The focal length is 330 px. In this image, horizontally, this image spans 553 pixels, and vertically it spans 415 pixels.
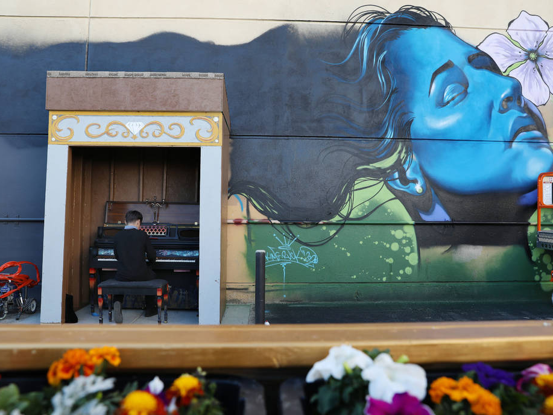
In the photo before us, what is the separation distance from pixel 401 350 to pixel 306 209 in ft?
12.6

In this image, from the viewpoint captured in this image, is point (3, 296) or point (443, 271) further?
point (443, 271)

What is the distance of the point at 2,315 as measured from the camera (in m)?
4.04

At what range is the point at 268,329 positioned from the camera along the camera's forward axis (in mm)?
1062

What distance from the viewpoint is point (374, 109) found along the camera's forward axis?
482cm

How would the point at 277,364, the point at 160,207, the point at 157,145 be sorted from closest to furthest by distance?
the point at 277,364, the point at 157,145, the point at 160,207

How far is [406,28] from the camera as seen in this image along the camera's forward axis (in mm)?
4859

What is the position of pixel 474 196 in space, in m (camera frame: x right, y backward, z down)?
(2.93, -4.76, -0.16)

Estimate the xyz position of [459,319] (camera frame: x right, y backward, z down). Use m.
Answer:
(2.26, -3.98, 1.38)

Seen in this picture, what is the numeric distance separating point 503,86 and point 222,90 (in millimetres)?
4214

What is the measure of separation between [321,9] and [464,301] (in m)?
4.76

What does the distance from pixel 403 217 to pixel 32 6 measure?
6110 mm

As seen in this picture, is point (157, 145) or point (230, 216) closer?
point (157, 145)

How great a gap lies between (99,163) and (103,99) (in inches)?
47.0

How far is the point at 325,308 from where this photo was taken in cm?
441

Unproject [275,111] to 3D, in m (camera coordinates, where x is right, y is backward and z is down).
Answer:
(0.00, -4.80, -1.39)

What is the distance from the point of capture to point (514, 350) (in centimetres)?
93

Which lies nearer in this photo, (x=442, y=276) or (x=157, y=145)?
(x=157, y=145)

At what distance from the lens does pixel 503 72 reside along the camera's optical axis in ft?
15.9

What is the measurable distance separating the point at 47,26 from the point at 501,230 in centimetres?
721

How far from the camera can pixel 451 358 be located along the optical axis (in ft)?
3.03

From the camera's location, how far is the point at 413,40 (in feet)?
15.9

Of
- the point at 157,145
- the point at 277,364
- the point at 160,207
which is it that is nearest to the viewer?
the point at 277,364
